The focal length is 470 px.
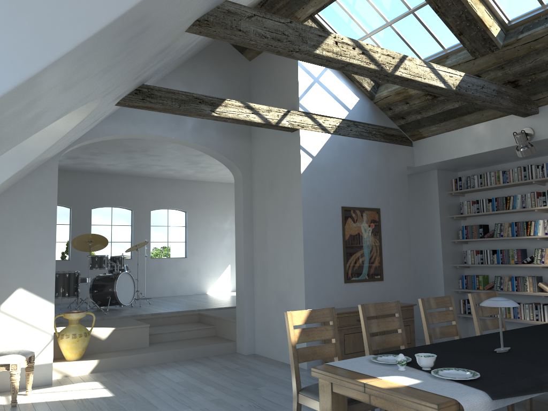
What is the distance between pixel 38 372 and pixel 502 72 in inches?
254

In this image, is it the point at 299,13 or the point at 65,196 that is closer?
the point at 299,13

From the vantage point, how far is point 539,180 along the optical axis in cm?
661

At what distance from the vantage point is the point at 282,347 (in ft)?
21.1

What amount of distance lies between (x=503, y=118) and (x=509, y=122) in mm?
107

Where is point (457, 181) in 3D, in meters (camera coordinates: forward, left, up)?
(7.83, -3.02, 0.40)

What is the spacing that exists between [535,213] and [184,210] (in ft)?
26.4

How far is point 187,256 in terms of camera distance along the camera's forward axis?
1209 centimetres

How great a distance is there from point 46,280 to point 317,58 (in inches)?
159

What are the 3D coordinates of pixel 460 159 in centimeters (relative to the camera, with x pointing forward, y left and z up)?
(691, -272, 67)

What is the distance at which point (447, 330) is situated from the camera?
4.47 m

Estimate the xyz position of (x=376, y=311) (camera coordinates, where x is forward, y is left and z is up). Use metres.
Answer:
(4.07, -0.88, -0.91)

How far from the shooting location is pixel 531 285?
22.1ft

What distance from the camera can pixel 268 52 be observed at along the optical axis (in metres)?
3.92

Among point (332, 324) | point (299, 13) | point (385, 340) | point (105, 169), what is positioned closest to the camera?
point (332, 324)

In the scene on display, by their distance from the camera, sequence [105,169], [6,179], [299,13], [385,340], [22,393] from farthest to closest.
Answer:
[105,169]
[299,13]
[22,393]
[6,179]
[385,340]

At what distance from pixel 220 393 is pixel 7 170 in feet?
9.98

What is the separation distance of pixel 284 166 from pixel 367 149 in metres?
1.31

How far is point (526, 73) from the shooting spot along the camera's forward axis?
551 cm

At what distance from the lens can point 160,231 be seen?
1185 cm

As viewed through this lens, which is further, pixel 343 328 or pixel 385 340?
pixel 343 328

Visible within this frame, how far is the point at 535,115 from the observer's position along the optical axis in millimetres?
5884

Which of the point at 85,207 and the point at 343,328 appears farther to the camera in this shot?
the point at 85,207
